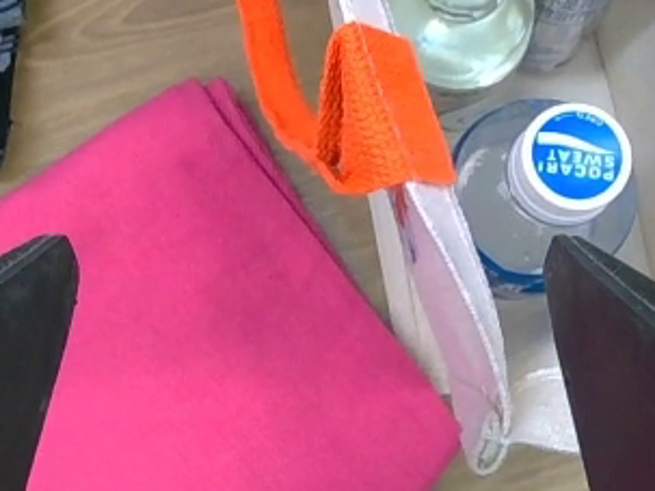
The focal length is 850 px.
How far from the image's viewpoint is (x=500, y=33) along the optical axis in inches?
12.42

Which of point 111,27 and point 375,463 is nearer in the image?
point 375,463

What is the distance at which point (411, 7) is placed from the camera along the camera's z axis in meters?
0.309

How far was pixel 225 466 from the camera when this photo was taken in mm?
400

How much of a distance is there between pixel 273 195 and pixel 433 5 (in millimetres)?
136

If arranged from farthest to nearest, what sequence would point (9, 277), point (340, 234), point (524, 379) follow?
point (340, 234)
point (524, 379)
point (9, 277)

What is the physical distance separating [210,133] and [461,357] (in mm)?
233

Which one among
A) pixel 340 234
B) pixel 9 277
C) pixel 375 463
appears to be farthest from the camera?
pixel 340 234

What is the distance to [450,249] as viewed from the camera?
18.4cm

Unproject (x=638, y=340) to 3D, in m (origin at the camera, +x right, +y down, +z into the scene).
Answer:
(0.039, 0.012, 0.107)

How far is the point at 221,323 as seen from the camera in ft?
1.327

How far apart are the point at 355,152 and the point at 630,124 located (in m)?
0.278

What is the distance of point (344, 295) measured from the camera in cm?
40.6

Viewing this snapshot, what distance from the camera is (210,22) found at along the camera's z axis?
45.0 cm

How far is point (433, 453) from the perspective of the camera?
399 mm

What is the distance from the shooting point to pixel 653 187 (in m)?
0.403

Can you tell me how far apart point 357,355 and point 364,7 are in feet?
0.776

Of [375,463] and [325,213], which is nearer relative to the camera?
[375,463]

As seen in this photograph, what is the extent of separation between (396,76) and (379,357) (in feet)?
0.755

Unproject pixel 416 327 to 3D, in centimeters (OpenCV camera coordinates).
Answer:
(4.3, 3.9, 41.7)

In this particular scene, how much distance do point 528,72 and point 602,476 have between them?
0.333 metres

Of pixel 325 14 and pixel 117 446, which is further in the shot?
pixel 325 14

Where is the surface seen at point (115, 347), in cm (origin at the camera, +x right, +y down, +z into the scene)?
(-9.9, 4.7, 40.6)
